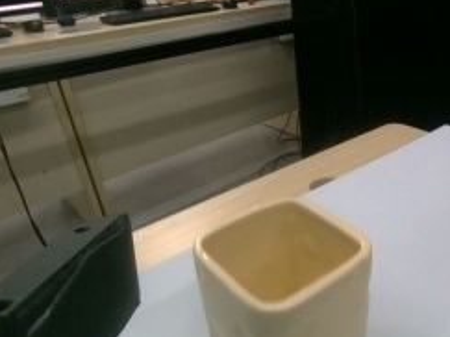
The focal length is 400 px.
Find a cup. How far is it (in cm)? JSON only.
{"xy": [284, 315], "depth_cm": 18.8}
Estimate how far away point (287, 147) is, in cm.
217.5
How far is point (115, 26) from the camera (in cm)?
129.0
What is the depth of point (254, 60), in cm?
167.4
